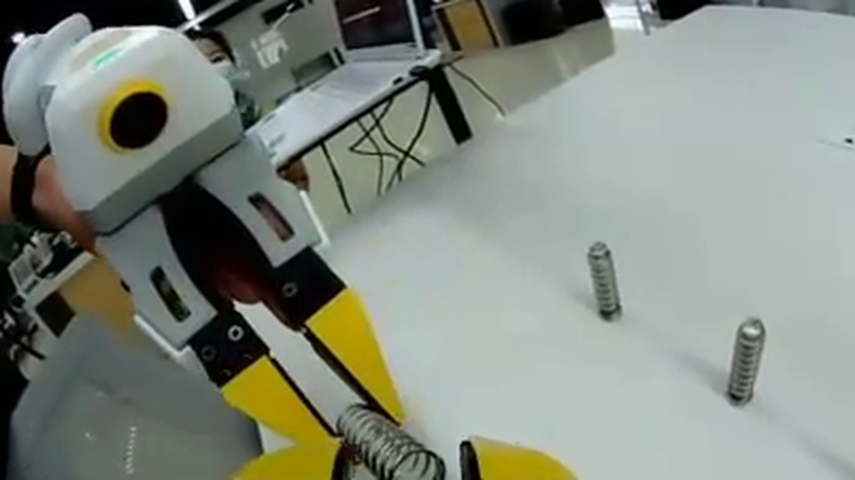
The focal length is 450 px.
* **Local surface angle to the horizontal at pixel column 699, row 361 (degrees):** 0
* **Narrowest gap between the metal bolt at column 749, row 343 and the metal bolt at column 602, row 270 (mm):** 95
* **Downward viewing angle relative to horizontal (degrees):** 29
